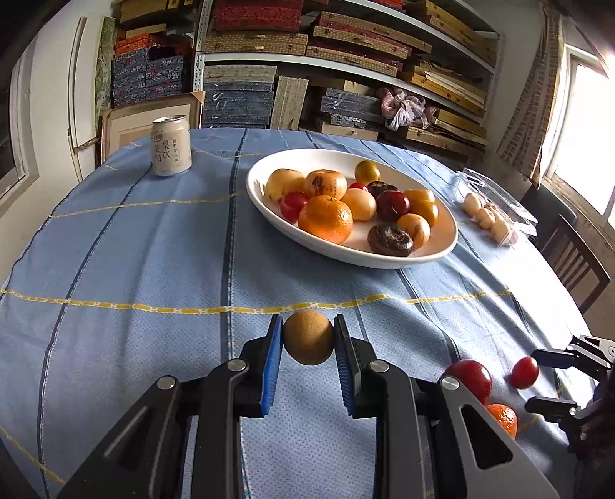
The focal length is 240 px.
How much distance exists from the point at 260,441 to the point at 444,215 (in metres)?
0.31

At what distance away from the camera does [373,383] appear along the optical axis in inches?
2.88

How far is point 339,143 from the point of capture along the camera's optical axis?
538 millimetres

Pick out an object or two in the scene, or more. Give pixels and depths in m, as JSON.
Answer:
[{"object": "white oval plate", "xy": [447, 246], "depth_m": 0.211}, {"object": "white drink can", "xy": [171, 146], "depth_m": 0.266}, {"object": "small brown round fruit", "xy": [308, 337], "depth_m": 0.108}]

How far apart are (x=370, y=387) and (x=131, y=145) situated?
2.170 feet

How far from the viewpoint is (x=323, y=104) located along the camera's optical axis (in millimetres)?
1102

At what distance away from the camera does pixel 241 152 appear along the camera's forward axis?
399mm

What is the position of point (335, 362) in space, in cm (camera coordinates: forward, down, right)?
(14.4, 6.7, 1.7)

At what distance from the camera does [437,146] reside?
47.05 inches

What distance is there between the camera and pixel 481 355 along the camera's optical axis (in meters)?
0.16

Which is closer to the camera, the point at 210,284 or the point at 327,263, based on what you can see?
the point at 210,284

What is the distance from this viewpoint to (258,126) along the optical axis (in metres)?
1.16

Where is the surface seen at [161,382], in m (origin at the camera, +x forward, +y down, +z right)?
(0.064, 0.043, -0.052)

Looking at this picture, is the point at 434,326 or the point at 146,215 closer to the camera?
the point at 434,326

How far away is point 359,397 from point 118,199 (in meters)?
0.36

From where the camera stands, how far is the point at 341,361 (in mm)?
91

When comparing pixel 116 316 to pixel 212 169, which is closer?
pixel 116 316

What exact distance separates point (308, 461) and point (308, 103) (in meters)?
1.54
